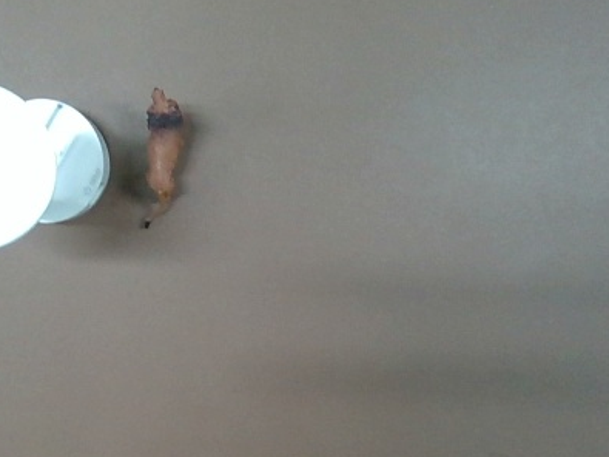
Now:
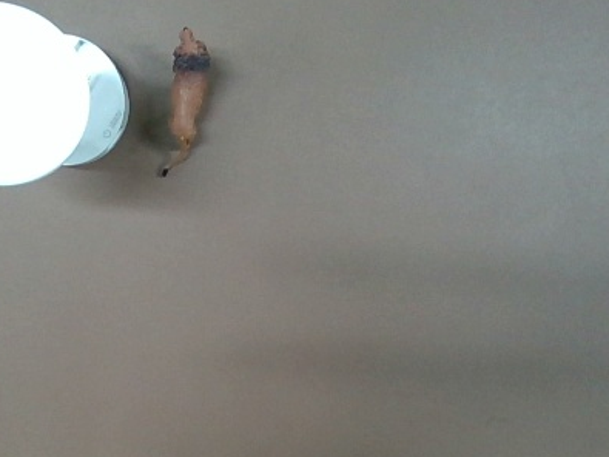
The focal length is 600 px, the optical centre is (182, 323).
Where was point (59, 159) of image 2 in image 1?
[29, 224]
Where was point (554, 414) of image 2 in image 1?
[554, 448]
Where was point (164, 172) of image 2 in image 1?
[146, 224]
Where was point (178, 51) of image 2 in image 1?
[150, 110]
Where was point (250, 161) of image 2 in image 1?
[230, 209]
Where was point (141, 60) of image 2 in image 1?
[119, 119]
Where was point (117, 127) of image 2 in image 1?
[98, 184]
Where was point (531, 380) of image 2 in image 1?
[527, 414]
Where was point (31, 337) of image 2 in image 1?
[24, 389]
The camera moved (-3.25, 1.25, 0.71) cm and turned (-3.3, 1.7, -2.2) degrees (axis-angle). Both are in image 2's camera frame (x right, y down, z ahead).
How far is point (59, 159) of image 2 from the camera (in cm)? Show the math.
In image 1: (29, 224)
Lens distortion: small
With the camera's turn undone = (29, 224) rotated by (3.3, -1.7, 2.2) degrees = (13, 181)
Shift in x = 13 − 59 = -46 px
Pixels from centre = 13 − 182 = -169 px
Depth = (focal length × move right − pixels from centre × move ahead) ÷ shift = (600 × (-3.25) − (-169) × 0.71) ÷ (-46) = (-1950 − (-119.99)) ÷ (-46) = -1830.01 ÷ (-46) = 39.8 cm
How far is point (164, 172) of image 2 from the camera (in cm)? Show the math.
In image 1: (146, 224)
Lens distortion: small
With the camera's turn undone = (146, 224) rotated by (3.3, -1.7, 2.2) degrees = (132, 186)
Shift in x = 132 − 164 = -32 px
Pixels from centre = 132 − 182 = -50 px
Depth = (focal length × move right − pixels from centre × move ahead) ÷ shift = (600 × (-3.25) − (-50) × 0.71) ÷ (-32) = (-1950 − (-35.5)) ÷ (-32) = -1914.5 ÷ (-32) = 59.8 cm
